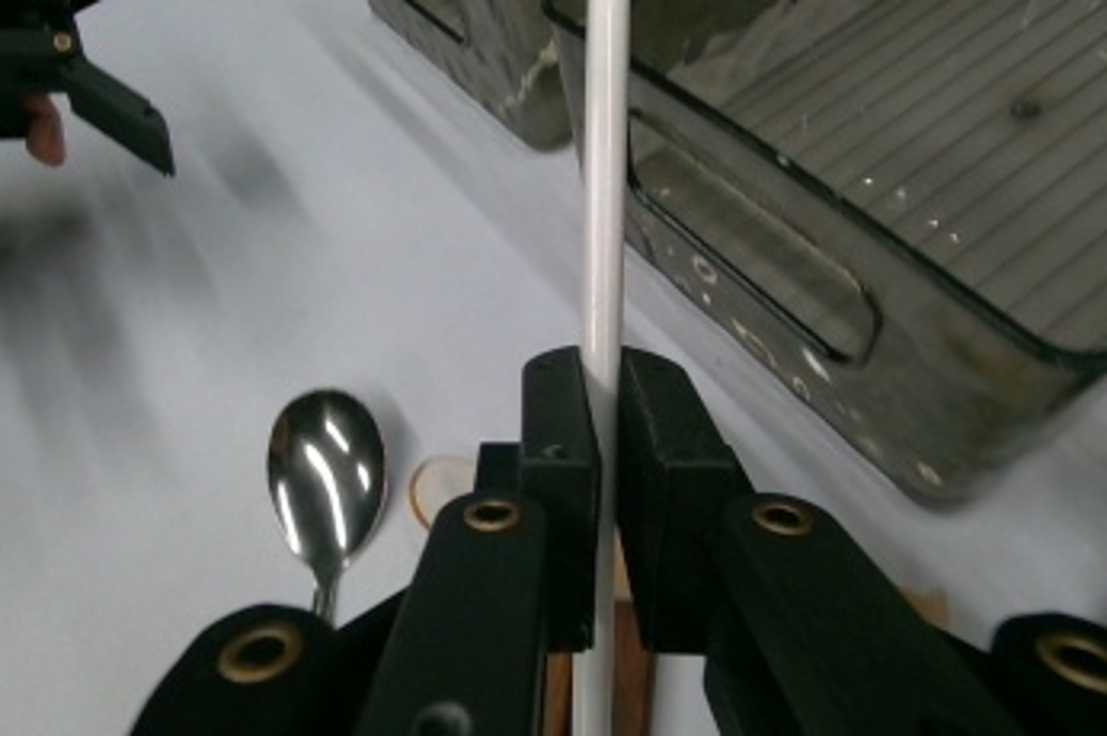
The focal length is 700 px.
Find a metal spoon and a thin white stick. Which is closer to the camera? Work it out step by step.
Metal spoon: at (327, 456), depth: about 19.6 cm
Thin white stick: at (599, 366), depth: about 9.4 cm
Depths: 9.4 < 19.6
Closer to the camera: thin white stick
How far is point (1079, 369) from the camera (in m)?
0.11
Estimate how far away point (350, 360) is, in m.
0.23
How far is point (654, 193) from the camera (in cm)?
19.8
